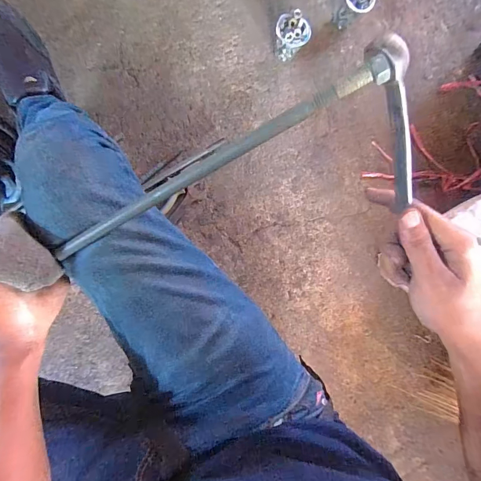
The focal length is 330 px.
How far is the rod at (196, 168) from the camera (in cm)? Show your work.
Edge pixels: (55, 253), (371, 72)
Physical size ≈ 28.4 cm
Size in the image = √((371 - 55)² + (253 - 72)²) = 364 px
Distance from the camera = focal length · physical size / size in the image = 330 · 28.4 / 364 = 25.7 cm
